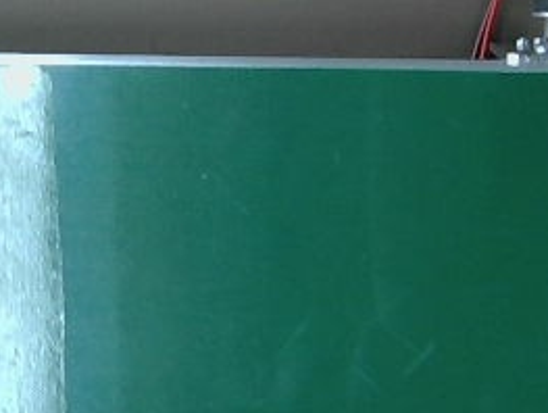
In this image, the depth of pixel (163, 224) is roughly 29.6 centimeters.
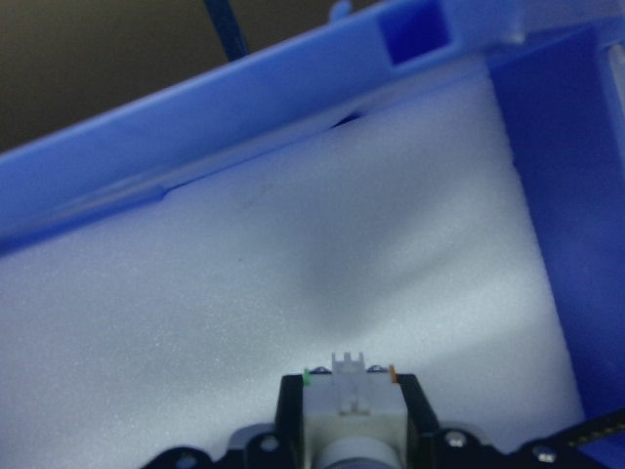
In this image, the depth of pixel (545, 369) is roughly 23.3 centimeters.
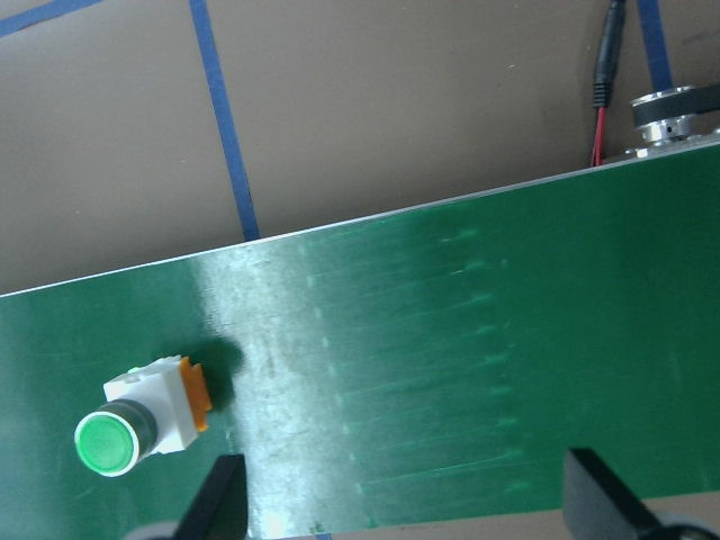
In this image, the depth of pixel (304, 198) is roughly 31.2 centimeters.
